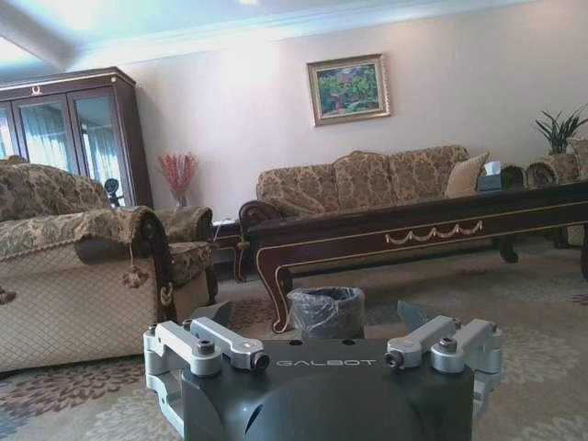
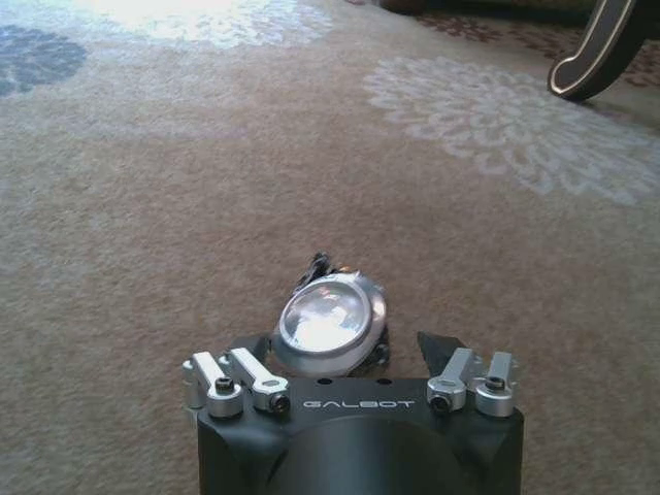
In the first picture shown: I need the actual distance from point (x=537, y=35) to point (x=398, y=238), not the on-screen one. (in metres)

3.43

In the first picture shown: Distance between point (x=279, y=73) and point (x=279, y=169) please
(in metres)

1.02

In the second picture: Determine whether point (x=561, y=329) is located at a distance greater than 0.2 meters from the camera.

Yes

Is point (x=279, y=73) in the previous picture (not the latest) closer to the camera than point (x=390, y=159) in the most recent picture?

No

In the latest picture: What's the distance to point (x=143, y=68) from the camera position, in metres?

0.51

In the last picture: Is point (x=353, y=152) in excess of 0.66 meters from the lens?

No

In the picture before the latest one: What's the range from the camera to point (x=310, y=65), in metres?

3.63

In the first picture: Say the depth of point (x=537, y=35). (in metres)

3.61

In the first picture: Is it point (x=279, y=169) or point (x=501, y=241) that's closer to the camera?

point (x=501, y=241)

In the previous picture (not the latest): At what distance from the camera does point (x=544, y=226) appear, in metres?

1.63

